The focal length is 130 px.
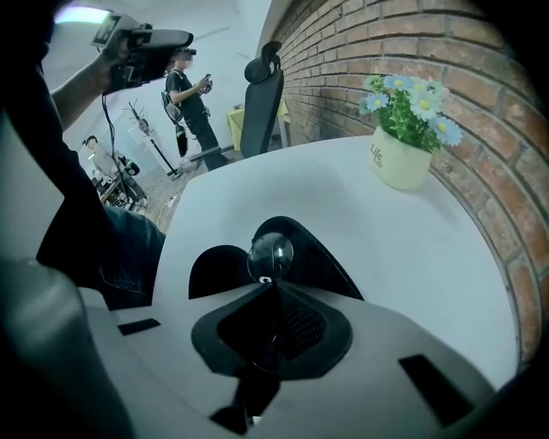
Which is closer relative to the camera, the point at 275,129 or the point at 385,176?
the point at 385,176

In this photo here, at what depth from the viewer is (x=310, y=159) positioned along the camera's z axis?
268 mm

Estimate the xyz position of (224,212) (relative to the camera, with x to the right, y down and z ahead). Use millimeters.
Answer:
(-91, -13, 217)

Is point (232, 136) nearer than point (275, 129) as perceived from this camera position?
No

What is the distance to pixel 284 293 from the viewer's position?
9.3cm

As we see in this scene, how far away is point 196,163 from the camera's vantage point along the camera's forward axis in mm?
2045

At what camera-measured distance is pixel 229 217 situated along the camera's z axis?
0.680 feet

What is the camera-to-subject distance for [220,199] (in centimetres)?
24.0

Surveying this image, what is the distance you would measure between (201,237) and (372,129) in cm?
58.0

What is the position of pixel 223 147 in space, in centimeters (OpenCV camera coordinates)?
(-100.2, -138.0, 217.0)

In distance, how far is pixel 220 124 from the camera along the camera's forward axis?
6.101 feet

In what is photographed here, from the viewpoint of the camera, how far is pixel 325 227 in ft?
0.550

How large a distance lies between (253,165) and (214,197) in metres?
0.118

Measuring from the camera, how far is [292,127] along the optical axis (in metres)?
1.219

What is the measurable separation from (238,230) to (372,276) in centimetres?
18.6

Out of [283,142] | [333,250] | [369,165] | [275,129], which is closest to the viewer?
[333,250]

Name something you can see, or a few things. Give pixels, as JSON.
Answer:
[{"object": "open black glasses case", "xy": [330, 267]}, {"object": "white table", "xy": [412, 258]}, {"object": "brick wall", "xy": [480, 95]}]

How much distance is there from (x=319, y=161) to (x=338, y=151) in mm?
71
